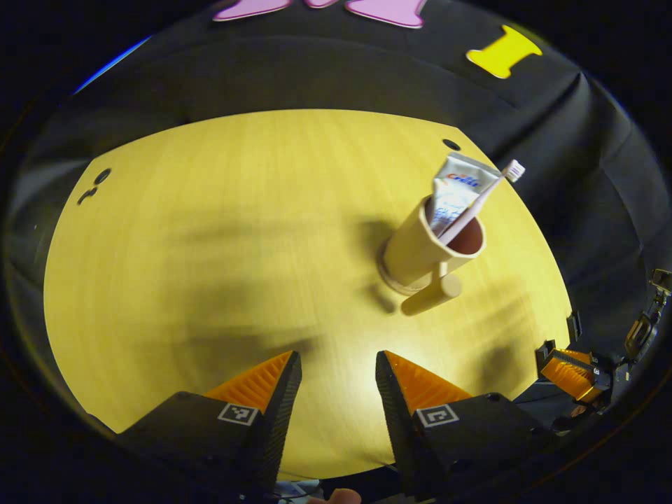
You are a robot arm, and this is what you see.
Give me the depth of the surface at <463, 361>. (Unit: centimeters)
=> 22.2
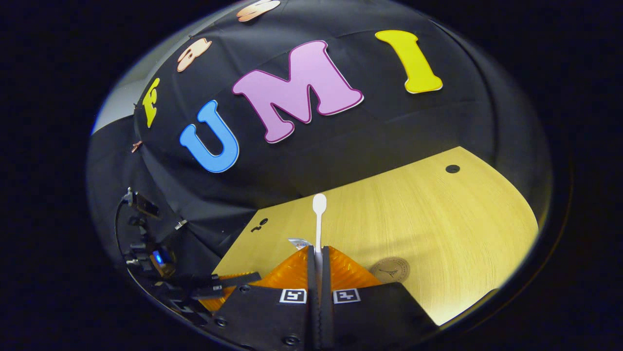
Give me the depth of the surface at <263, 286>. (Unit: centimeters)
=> 7.0
